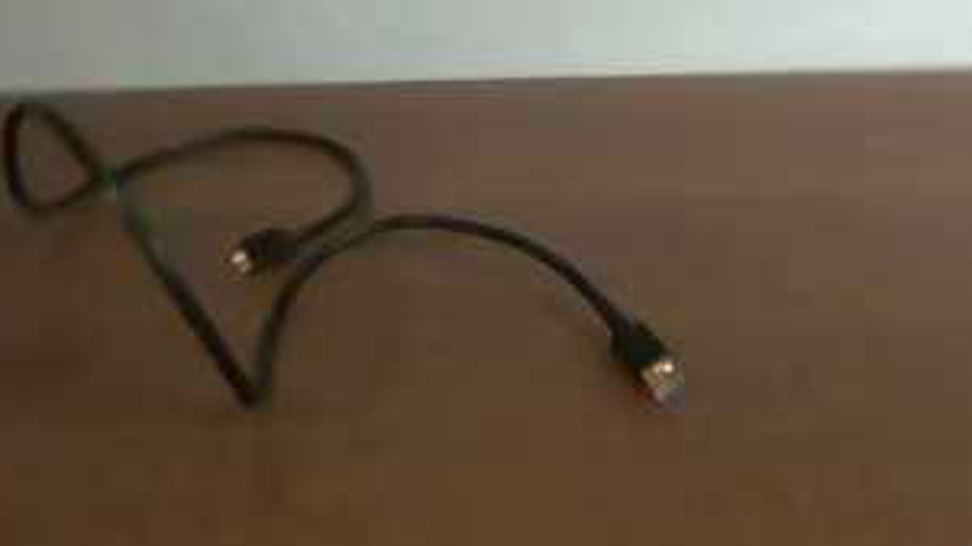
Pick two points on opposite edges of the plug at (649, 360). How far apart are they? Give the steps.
True size ≈ 3.3 cm
Edges: (619, 330), (683, 394)
Size in the image = √((683 - 619)² + (394 - 330)²) = 91 px
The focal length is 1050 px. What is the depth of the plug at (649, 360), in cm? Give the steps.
Depth = focal length × true size / size in the image = 1050 × 3.3 / 91 = 38.1 cm
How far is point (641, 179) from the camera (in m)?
0.515
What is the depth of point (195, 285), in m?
0.446
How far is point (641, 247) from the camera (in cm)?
46.3
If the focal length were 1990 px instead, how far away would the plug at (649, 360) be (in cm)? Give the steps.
Depth = focal length × true size / size in the image = 1990 × 3.3 / 91 = 72.2 cm
